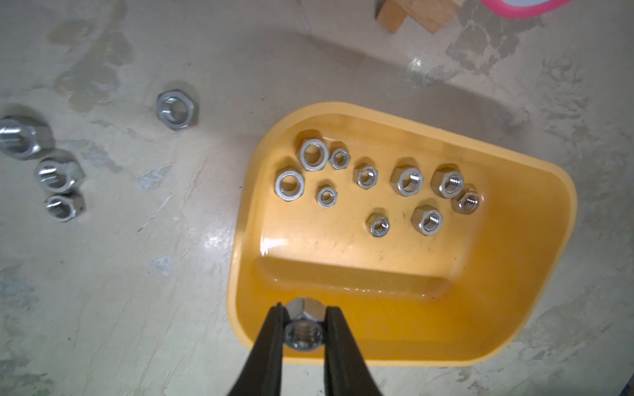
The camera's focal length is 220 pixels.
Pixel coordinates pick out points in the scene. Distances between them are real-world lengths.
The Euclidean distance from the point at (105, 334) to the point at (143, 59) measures 0.215 m.
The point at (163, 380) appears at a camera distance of 0.214 m.
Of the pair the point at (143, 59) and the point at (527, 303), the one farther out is the point at (527, 303).
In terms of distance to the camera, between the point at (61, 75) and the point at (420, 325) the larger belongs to the point at (420, 325).
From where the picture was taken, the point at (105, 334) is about 0.192 m away.
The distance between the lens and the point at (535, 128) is 0.215 m.
